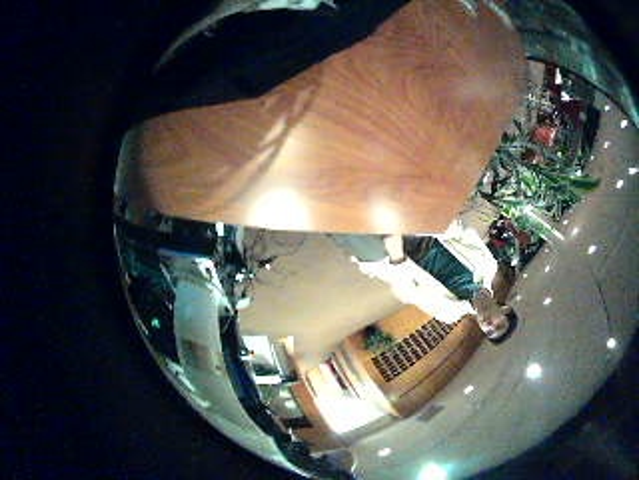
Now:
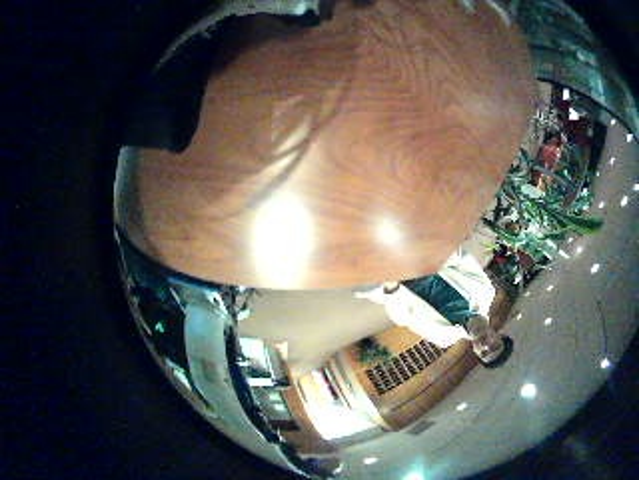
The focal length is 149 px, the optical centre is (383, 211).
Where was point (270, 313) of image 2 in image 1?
[273, 306]
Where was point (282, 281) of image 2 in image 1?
[284, 220]
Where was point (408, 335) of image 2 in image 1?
[410, 319]
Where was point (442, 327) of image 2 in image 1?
[447, 301]
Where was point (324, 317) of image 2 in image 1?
[327, 305]
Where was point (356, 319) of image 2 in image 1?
[358, 306]
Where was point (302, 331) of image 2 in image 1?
[306, 322]
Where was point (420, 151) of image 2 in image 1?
[422, 85]
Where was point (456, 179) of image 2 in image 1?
[455, 122]
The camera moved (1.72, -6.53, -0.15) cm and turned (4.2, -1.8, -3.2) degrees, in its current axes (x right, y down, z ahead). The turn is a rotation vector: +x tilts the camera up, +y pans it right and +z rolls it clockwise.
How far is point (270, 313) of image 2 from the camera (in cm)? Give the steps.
Same point in image 1: (273, 306)
Lens distortion: too large to triangulate
Depth ≈ 121.8 cm
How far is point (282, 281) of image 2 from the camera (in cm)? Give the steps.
Same point in image 1: (284, 220)
Lens distortion: too large to triangulate
Depth ≈ 14.0 cm
